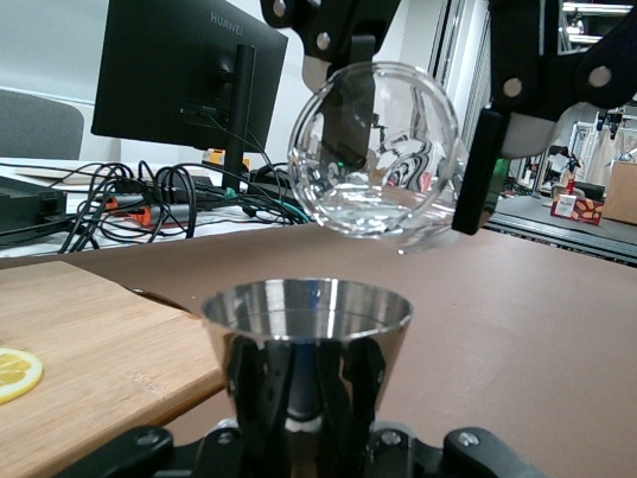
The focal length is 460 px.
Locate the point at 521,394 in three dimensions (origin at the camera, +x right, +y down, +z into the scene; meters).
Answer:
(0.167, 0.128, 0.369)

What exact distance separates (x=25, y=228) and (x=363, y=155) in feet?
1.458

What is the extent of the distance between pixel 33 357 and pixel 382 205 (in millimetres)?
227

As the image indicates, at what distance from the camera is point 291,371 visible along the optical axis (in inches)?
3.57

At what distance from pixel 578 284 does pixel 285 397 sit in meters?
0.844

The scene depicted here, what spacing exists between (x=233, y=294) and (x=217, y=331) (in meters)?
0.035

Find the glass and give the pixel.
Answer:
(371,153)

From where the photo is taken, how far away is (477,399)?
35.0 cm

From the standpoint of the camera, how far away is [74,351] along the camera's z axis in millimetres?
301

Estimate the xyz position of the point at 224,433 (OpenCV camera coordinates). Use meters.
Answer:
(-0.023, 0.048, 0.115)

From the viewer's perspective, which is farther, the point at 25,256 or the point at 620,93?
the point at 25,256

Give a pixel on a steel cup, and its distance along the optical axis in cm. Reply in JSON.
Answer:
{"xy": [306, 326], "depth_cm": 13.7}

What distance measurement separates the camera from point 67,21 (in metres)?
2.279

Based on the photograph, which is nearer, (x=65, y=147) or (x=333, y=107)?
(x=333, y=107)

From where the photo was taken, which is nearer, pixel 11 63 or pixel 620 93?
pixel 620 93

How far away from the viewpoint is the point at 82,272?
439mm

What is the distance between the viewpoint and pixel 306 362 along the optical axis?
9.0cm

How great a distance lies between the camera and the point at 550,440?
1.016ft

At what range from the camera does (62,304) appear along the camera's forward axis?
364mm
